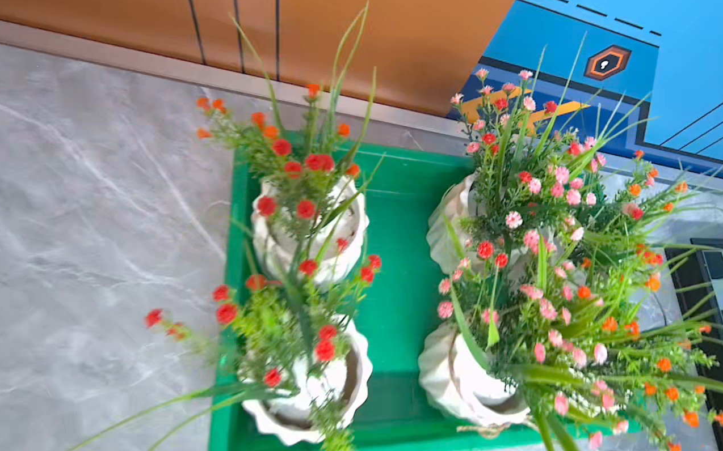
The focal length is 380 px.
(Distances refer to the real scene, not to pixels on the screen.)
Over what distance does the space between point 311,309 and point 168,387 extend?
174 mm

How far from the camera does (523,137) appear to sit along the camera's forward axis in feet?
0.924

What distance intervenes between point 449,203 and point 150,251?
26.0 centimetres

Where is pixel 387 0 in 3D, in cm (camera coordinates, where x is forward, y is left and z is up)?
(36.1, -2.7, 18.8)

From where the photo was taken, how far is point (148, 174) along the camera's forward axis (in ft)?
1.223

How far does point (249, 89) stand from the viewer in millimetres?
434

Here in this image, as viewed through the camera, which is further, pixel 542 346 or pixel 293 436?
pixel 293 436

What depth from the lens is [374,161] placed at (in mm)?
365

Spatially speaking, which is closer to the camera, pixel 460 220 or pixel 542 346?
pixel 542 346

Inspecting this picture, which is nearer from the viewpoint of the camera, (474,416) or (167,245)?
(474,416)

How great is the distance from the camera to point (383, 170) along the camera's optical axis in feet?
1.239

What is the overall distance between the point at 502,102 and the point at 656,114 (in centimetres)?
31.4

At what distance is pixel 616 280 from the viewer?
236 millimetres

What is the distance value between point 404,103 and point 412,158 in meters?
0.138

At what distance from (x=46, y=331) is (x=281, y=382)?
0.667 ft

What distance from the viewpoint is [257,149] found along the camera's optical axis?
25.6 centimetres

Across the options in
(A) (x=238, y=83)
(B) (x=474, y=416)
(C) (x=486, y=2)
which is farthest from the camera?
(A) (x=238, y=83)

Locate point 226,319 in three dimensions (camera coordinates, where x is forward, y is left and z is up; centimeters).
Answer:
(18.0, 5.9, -4.0)

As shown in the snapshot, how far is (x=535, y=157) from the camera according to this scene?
27.7 centimetres

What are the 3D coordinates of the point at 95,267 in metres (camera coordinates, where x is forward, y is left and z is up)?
(0.338, 0.208, -0.034)

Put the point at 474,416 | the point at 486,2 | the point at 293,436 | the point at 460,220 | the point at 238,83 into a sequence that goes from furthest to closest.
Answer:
1. the point at 238,83
2. the point at 486,2
3. the point at 460,220
4. the point at 474,416
5. the point at 293,436

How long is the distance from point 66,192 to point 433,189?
32.0 centimetres

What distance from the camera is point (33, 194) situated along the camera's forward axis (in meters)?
0.350
